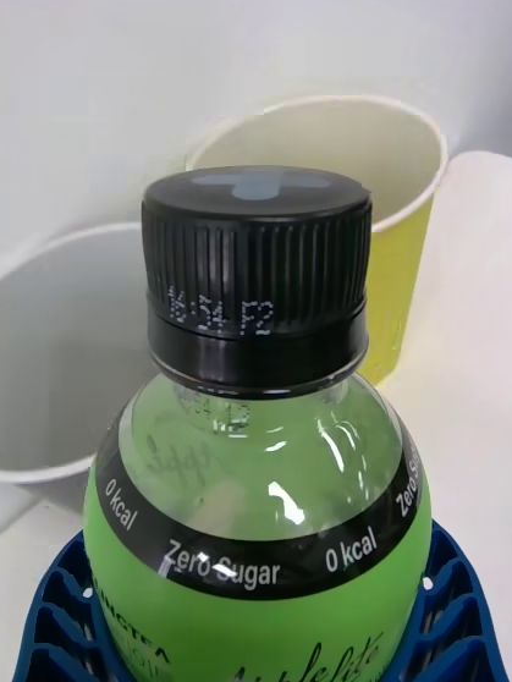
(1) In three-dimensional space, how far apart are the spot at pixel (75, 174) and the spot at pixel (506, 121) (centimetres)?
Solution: 69 centimeters.
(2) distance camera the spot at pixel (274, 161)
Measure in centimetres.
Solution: 46 centimeters.
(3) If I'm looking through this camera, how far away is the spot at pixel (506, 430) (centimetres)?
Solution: 45 centimeters.
